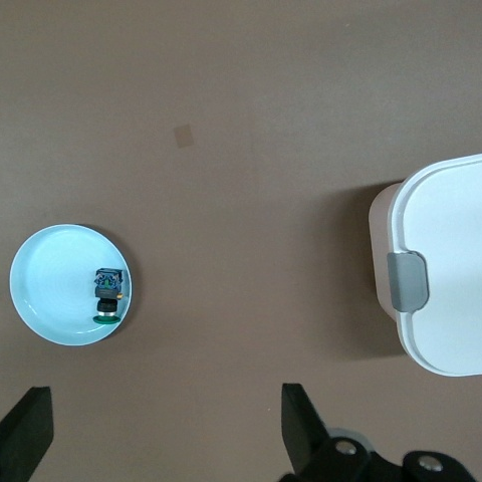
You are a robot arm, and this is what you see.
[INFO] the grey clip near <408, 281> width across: 4 centimetres
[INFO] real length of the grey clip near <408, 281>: 7 centimetres
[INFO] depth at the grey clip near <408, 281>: 41 centimetres
